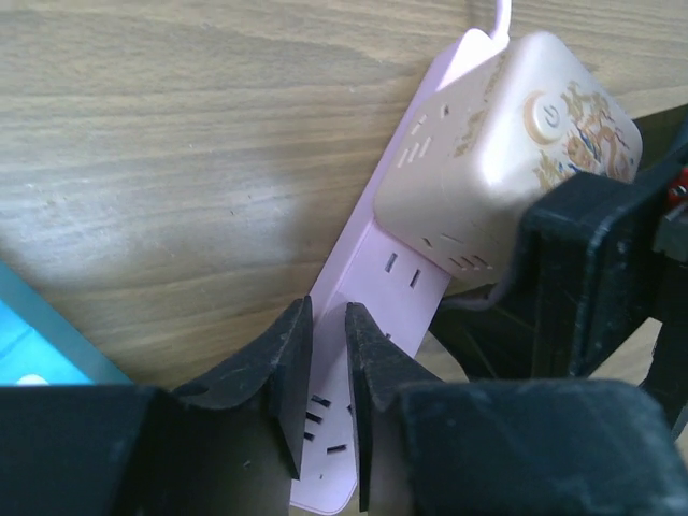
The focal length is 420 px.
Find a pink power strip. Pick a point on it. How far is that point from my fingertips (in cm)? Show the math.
Where the fingertips would meet: at (330, 309), depth ≈ 14.9 cm
Pink power strip: at (371, 269), depth ≈ 15.4 cm
Ahead = object depth - fingertip depth = 15.4 - 14.9 = 0.5 cm
Right of the fingertips ≈ 1.5 cm
Down from the fingertips ≈ -1.4 cm
Distance = sqrt(ahead^2 + right^2 + down^2) = sqrt(0.5^2 + 1.5^2 + (-1.4)^2) = 2.1 cm
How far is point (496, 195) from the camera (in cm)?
10.2
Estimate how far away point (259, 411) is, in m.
0.06
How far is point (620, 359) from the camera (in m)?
0.26
